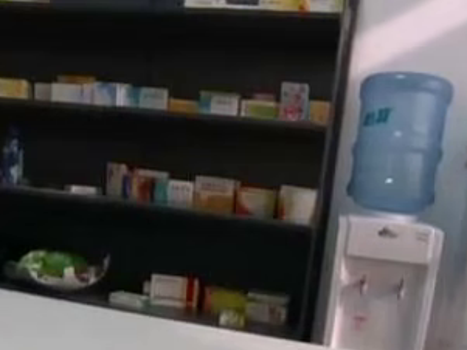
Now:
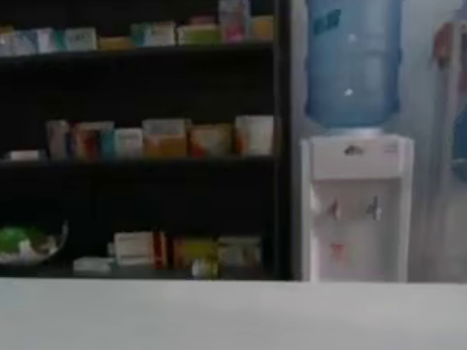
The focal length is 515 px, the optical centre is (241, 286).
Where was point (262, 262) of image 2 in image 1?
[287, 322]
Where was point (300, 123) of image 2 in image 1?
[340, 200]
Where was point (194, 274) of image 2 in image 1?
[221, 323]
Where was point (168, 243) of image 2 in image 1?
[200, 291]
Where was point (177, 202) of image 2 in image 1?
[215, 253]
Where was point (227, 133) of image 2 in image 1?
[271, 199]
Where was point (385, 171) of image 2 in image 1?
[414, 256]
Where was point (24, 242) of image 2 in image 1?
[68, 268]
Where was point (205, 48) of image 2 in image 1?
[265, 123]
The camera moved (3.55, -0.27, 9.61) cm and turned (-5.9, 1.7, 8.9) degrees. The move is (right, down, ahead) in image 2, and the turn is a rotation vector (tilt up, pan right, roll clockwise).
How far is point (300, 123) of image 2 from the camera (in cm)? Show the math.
Match in image 1: (340, 200)
Lens distortion: small
Without the rotation = (340, 200) rotated by (5.9, -1.7, -8.9) degrees = (308, 132)
Shift in y = 132 - 123 = 9 px, too small to triangulate
Depth by eye: about 159.0 cm
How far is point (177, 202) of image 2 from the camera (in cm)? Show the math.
Match in image 1: (215, 253)
Lens distortion: small
Without the rotation = (215, 253) rotated by (5.9, -1.7, -8.9) degrees = (190, 205)
Shift in x = 190 - 177 = 13 px
Pixels from centre = 190 - 241 = -51 px
Depth = (focal length * move right - pixels from centre * move ahead) / shift = (515 * 3.55 - (-51) * 9.61) / 13 = (1828.25 - (-490.11)) / 13 = 2318.36 / 13 = 178.3 cm
